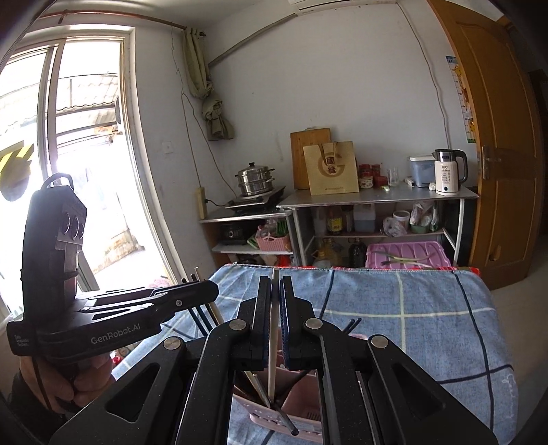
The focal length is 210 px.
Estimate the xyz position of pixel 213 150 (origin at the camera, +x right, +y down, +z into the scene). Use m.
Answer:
(-0.486, -0.655, 1.615)

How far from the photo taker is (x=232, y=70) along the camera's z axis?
4.595ft

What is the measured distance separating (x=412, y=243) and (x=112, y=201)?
12.384 ft

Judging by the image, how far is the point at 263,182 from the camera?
1.40 meters

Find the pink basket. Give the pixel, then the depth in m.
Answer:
(305, 390), 0.183 m

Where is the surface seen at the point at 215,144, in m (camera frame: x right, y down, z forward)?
(-0.478, -0.717, 1.626)

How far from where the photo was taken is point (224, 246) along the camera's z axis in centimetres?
159.3

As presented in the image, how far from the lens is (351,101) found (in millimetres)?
1197

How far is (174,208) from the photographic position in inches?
51.94

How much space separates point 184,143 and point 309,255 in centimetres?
120.4

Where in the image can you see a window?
[79, 171]

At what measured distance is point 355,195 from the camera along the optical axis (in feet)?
3.78

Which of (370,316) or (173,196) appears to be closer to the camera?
(370,316)

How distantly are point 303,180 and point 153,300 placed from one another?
4.885ft

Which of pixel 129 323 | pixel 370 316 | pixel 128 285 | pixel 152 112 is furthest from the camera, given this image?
pixel 128 285

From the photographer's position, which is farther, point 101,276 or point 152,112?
point 101,276

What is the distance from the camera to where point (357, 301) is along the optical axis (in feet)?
1.33

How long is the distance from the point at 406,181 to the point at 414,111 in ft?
1.68

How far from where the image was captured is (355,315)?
37.5 cm
